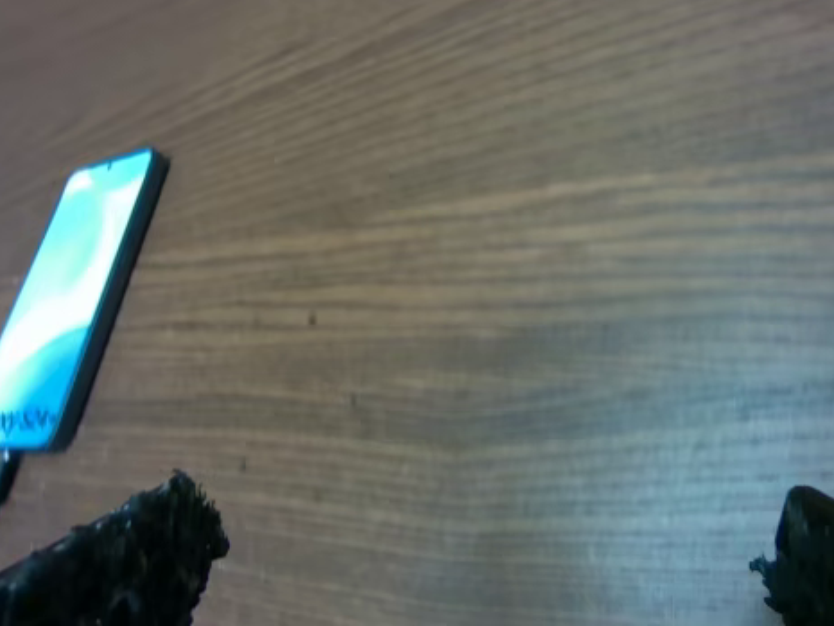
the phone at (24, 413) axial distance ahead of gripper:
14 cm
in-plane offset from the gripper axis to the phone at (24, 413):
Left by 21 cm, down by 8 cm
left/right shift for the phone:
Left by 21 cm
